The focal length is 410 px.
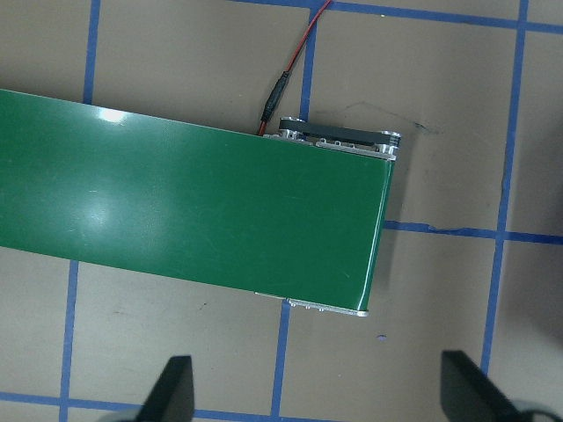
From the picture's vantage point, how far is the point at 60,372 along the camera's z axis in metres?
0.467

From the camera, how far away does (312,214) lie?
396mm

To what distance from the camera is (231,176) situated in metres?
0.393

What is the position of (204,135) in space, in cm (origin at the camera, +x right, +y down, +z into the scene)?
(-7.9, -7.0, 39.0)

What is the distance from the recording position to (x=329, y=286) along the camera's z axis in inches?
15.72

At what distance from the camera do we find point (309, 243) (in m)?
0.397

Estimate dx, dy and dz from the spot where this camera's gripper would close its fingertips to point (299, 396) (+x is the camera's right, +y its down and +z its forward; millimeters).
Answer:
(4, 159, 315)

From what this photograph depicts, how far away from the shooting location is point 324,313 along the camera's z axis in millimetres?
470

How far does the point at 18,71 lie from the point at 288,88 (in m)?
0.303

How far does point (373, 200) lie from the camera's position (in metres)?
0.395

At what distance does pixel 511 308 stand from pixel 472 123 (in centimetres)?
22.0

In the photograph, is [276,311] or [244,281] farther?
[276,311]

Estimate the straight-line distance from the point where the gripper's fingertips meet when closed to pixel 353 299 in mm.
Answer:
248

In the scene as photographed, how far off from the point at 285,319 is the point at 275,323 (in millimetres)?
12

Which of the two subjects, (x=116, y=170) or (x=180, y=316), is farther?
(x=180, y=316)

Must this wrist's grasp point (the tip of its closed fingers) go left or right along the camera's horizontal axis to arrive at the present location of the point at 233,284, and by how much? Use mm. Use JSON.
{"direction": "left", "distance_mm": 63}

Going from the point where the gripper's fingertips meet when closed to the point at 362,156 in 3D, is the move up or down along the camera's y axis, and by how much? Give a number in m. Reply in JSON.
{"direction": "up", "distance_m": 0.110}

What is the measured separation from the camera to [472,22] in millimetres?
458

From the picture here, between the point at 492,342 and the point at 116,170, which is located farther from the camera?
the point at 492,342

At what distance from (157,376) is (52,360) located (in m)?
0.122

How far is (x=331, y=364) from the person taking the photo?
47.3 cm

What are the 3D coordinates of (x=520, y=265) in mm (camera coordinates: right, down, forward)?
(272, 67, 472)

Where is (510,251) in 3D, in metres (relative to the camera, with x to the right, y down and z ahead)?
(0.260, 0.050, 0.471)

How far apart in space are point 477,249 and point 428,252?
0.186 feet

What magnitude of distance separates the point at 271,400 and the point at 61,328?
0.841 ft
